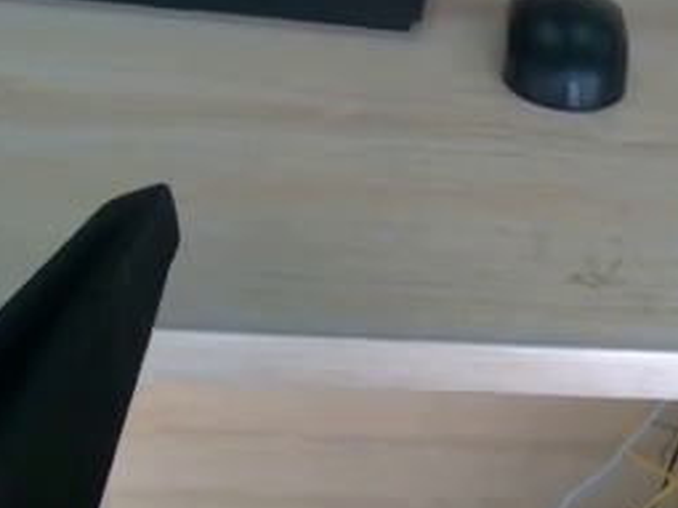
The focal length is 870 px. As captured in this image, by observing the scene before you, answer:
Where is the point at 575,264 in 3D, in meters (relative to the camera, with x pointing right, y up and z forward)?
(0.070, -0.003, 0.244)

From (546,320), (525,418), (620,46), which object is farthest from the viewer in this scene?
(525,418)

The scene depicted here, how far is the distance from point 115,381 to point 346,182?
168 millimetres

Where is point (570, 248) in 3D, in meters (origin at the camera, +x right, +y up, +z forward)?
(0.070, 0.002, 0.251)

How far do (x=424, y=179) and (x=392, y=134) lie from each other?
0.028 metres

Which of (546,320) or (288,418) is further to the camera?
(288,418)

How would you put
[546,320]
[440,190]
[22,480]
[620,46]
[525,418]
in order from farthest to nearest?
[525,418], [620,46], [440,190], [546,320], [22,480]

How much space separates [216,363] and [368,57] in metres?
0.164

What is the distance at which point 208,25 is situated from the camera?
14.01 inches

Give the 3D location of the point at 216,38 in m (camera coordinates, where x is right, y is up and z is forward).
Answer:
(-0.046, 0.085, 0.346)

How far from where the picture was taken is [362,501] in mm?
965

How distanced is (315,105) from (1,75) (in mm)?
110

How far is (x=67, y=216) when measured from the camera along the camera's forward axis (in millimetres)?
256

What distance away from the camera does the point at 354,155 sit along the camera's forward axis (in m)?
0.285

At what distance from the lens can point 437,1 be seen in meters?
0.385

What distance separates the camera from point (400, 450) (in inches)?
35.72

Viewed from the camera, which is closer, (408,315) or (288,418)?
(408,315)

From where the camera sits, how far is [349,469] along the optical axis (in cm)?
93.1

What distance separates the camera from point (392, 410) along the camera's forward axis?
2.901 ft

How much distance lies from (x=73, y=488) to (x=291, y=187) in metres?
0.179

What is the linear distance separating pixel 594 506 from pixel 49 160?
2.714ft

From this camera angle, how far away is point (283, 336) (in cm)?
21.9

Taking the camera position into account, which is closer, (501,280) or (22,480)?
(22,480)
